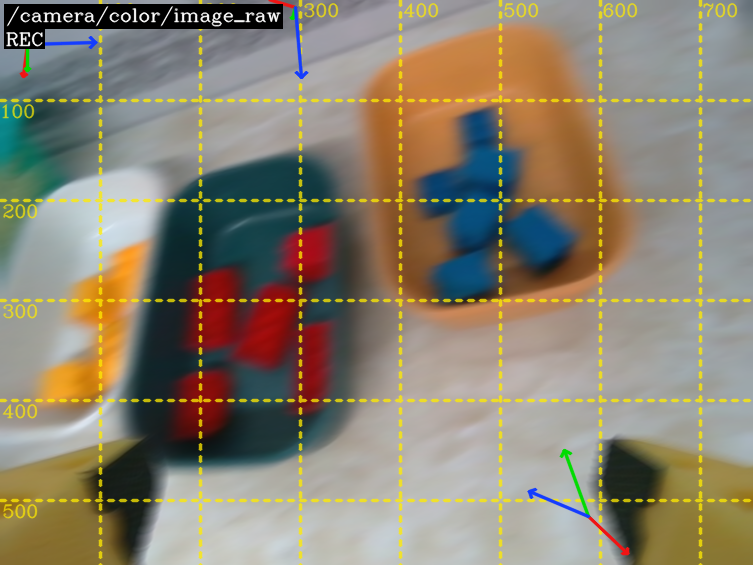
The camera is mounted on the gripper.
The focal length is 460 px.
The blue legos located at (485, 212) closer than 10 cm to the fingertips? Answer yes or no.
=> no
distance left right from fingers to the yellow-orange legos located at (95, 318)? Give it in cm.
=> 26.4 cm to the left
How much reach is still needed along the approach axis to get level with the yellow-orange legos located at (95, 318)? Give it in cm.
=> roughly 30.7 cm
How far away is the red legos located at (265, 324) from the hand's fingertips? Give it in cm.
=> roughly 29.5 cm
